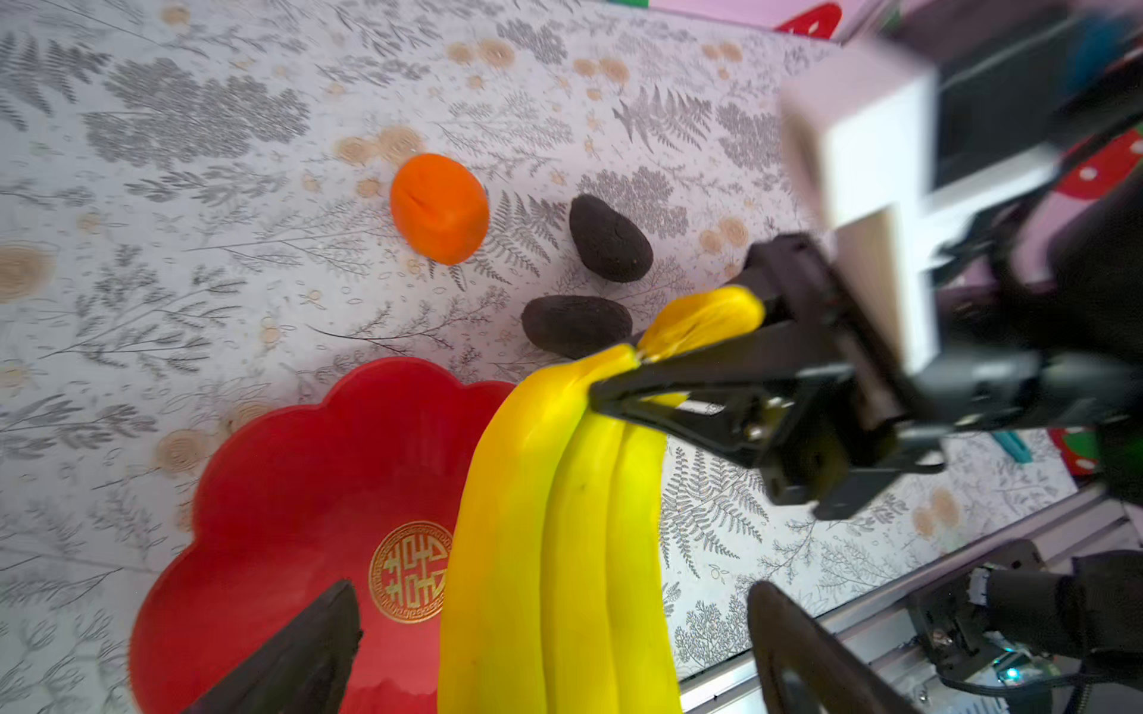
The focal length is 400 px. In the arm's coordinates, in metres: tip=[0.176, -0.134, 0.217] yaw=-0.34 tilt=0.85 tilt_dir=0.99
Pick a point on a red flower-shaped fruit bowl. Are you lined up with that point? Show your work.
Red flower-shaped fruit bowl: pixel (327, 497)
Going straight down, the gripper lands at: (476, 553)
Error right in the image ≈ -0.092 m
Error up in the image ≈ 0.033 m
Image right, in the arm's axes = (cos(yaw), sin(yaw)) = (cos(-0.34), sin(-0.34)) = (0.943, -0.333)
Image up, in the arm's axes = (-sin(yaw), cos(yaw)) = (0.333, 0.943)
Move = error right · image right + error up · image up = -0.092 · (0.943, -0.333) + 0.033 · (0.333, 0.943) = (-0.076, 0.062) m
New position = tip + move = (0.176, -0.134) + (-0.076, 0.062) = (0.100, -0.072) m
Distance to move = √((-0.076)² + 0.062²) = 0.098 m
Lined up (within 0.02 m)? 0.098 ≥ 0.02, so no
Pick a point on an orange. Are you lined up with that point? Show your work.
Orange: pixel (438, 202)
Going straight down, the gripper lands at: (476, 553)
Error right in the image ≈ -0.046 m
Error up in the image ≈ 0.224 m
Image right, in the arm's axes = (cos(yaw), sin(yaw)) = (cos(-0.34), sin(-0.34)) = (0.943, -0.333)
Image up, in the arm's axes = (-sin(yaw), cos(yaw)) = (0.333, 0.943)
Move = error right · image right + error up · image up = -0.046 · (0.943, -0.333) + 0.224 · (0.333, 0.943) = (0.031, 0.227) m
New position = tip + move = (0.176, -0.134) + (0.031, 0.227) = (0.207, 0.093) m
Distance to move = √(0.031² + 0.227²) = 0.229 m
Lined up (within 0.02 m)? 0.229 ≥ 0.02, so no
